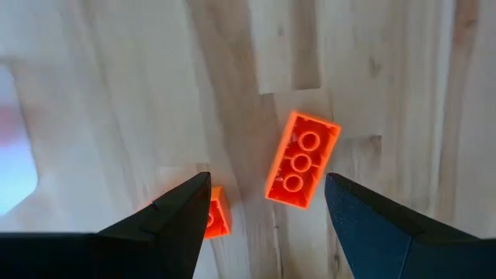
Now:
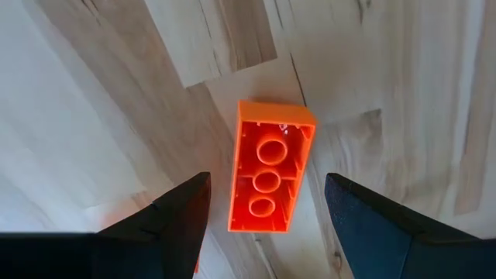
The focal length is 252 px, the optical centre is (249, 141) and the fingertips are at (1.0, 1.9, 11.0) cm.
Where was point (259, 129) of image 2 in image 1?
[304, 124]
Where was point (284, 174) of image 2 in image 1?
[312, 162]
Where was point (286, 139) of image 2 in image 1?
[320, 135]
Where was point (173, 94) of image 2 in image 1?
[251, 96]
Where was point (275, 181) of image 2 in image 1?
[307, 164]
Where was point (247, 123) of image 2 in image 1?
[299, 118]
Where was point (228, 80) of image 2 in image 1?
[288, 96]
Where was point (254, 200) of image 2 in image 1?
[289, 176]
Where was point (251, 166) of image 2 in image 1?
[293, 150]
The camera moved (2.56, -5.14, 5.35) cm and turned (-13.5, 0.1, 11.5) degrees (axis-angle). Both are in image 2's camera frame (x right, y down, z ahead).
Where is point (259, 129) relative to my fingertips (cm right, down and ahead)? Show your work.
Same point in image 1: (304, 124)
Lens distortion: small
Corrected for the turn = (304, 124) rotated by (13.5, -0.1, -11.5) degrees = (295, 51)
Parallax in y = 51 − 129 = -78 px
Pixels from centre = 51 − 141 = -90 px
Depth = (focal length × move down − pixels from centre × move ahead) ÷ parallax = (252 × (-5.14) − (-90) × 5.35) ÷ (-78) = (-1295.28 − (-481.5)) ÷ (-78) = -813.78 ÷ (-78) = 10.4 cm
Right of the camera = (x − centre x) × depth ÷ focal length = (259 − 249) × 10.4 ÷ 252 = 0.4 cm
Down from the camera = (y − centre y) × depth ÷ focal length = (129 − 141) × 10.4 ÷ 252 = -0.5 cm
From the fingertips = (right, down, depth) − fingertips = (0.4, -0.5, 10.4) − (1.0, 1.9, 11.0) = (-0.6, -2.4, -0.6) cm
If I closed now, would that point be between the fingertips? no
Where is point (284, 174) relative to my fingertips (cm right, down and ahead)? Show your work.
Same point in image 1: (312, 162)
Lens distortion: small
Corrected for the turn = (312, 162) rotated by (13.5, -0.1, -11.5) degrees = (309, 89)
Parallax in y = 89 − 174 = -85 px
Pixels from centre = 89 − 141 = -52 px
Depth = (focal length × move down − pixels from centre × move ahead) ÷ parallax = (252 × (-5.14) − (-52) × 5.35) ÷ (-85) = (-1295.28 − (-278.2)) ÷ (-85) = -1017.08 ÷ (-85) = 12.0 cm
Right of the camera = (x − centre x) × depth ÷ focal length = (284 − 249) × 12.0 ÷ 252 = 1.7 cm
Down from the camera = (y − centre y) × depth ÷ focal length = (174 − 141) × 12.0 ÷ 252 = 1.6 cm
From the fingertips = (right, down, depth) − fingertips = (1.7, 1.6, 12.0) − (1.0, 1.9, 11.0) = (0.7, -0.3, 1.0) cm
If I closed now, would that point be between the fingertips? maybe
